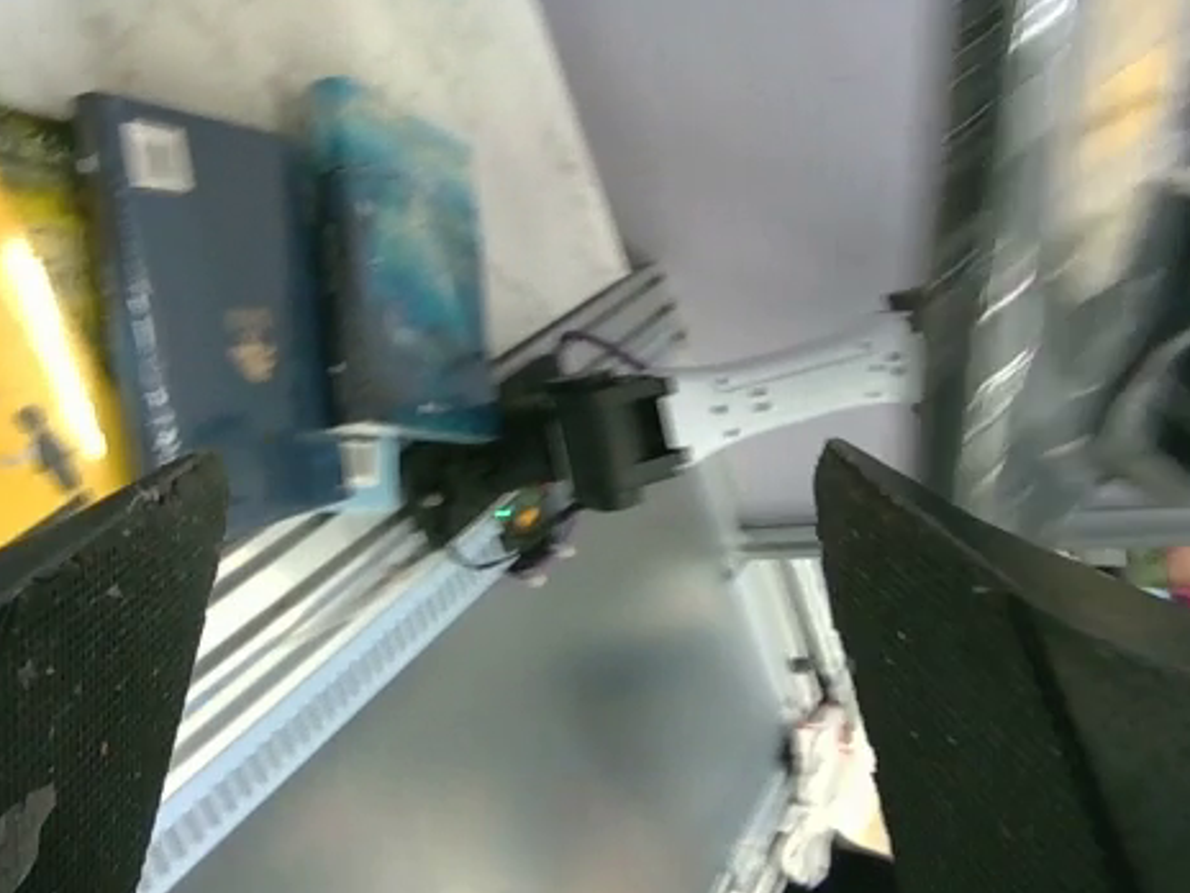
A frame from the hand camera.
**To approach the navy book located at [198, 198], should a gripper at the image's centre head right or left in the picture?**
left

**If the navy book were shoved to the right across the picture, would it head toward the middle or the edge?**
the middle

